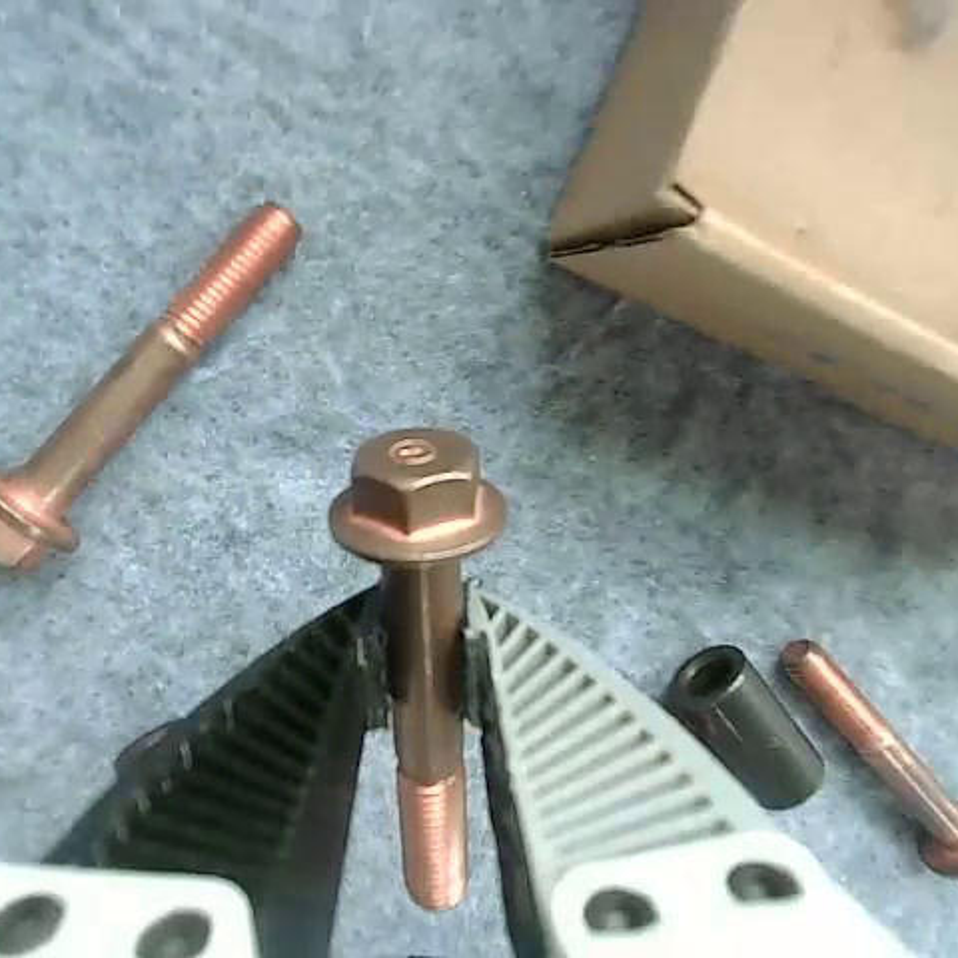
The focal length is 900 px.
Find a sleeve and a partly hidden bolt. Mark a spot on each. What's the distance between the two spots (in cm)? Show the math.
Sleeve: pixel (743, 725), depth ≈ 18.2 cm
Partly hidden bolt: pixel (893, 769), depth ≈ 20.2 cm
Difference across the image ≈ 4.3 cm
Depth difference = 20.2 − 18.2 = 2.0 cm
Total distance = √(difference across the image² + depth difference²) = √(4.3² + 2.0²) = 4.7 cm
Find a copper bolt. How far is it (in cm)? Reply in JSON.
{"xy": [418, 501], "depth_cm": 10.1}
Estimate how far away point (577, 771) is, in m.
0.09
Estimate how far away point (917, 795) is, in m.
0.20
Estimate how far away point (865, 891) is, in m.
0.21
